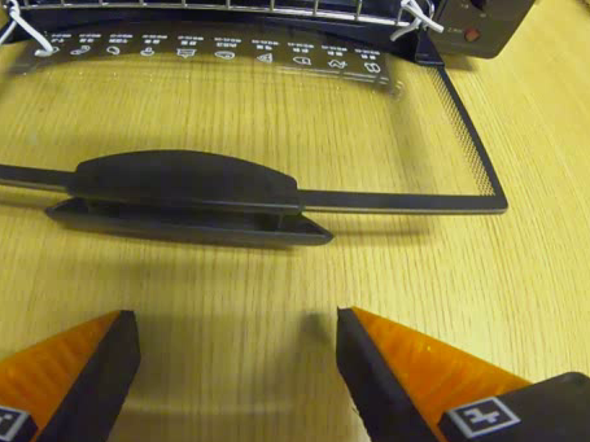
Q1. Relative to the camera, is pixel (94, 44) farther off than pixel (109, 328)? Reply YES or NO.
A1. YES.

Q2. the depth at pixel (330, 176)? Reply in plain English.
A2. Maybe 20.4 cm.

Q3. Depth to pixel (394, 368), please. Reply in plain English.
A3. 11.3 cm from the camera.

Q4. Tell me the distance from the camera to pixel (208, 167). Reply in plain English.
A4. About 14.2 cm.

Q5. What's the camera's distance to pixel (1, 372)? Reply in plain English.
A5. The camera is 9.2 cm from pixel (1, 372).

Q6. camera to pixel (57, 75) distance pls
Reply in plain English.
A6. That's 20.7 cm.

